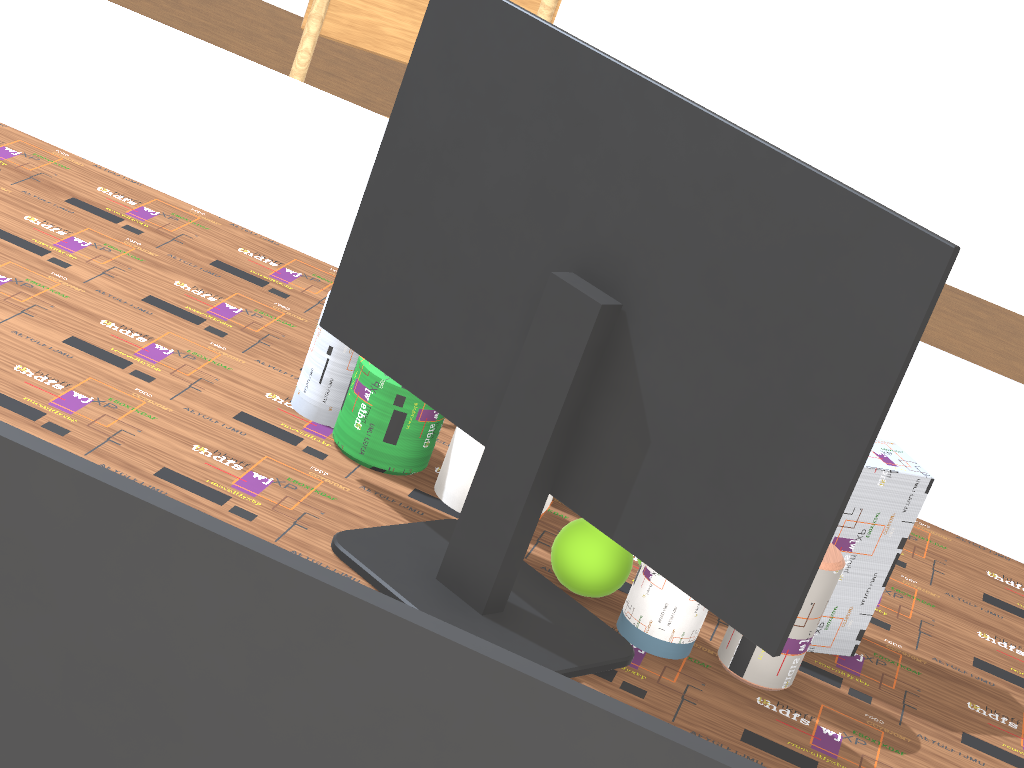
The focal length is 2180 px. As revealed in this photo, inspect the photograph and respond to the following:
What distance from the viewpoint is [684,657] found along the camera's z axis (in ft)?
5.815

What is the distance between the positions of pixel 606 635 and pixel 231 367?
18.96 inches

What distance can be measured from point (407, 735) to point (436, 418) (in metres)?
0.547

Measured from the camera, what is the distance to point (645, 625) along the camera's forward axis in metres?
1.753

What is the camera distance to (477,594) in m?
1.695

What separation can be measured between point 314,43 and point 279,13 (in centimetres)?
274.6

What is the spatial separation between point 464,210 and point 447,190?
2.5 centimetres

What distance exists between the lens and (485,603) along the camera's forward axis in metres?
1.690

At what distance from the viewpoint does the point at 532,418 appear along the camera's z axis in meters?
1.652

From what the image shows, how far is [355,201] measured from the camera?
241.6 cm

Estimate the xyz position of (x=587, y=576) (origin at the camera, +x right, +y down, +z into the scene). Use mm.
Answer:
(62, 158, 1782)

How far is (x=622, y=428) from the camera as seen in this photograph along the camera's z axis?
162.8 centimetres

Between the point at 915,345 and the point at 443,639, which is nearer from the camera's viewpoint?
the point at 443,639

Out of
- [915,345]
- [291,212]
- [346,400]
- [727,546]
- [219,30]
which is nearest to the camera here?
[915,345]

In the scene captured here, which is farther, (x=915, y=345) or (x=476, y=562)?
(x=476, y=562)

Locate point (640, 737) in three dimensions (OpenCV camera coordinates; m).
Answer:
(0.080, 0.219, 1.347)

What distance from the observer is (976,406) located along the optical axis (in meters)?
2.297
